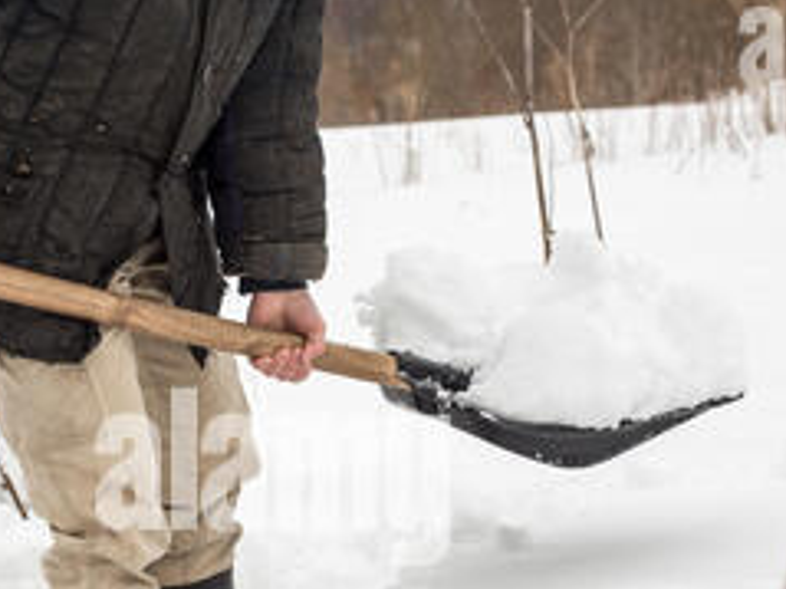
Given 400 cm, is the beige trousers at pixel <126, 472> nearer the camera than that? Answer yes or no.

Yes

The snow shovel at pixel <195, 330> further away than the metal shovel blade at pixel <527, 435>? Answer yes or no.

No

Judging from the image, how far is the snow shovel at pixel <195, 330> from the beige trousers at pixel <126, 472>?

190 mm

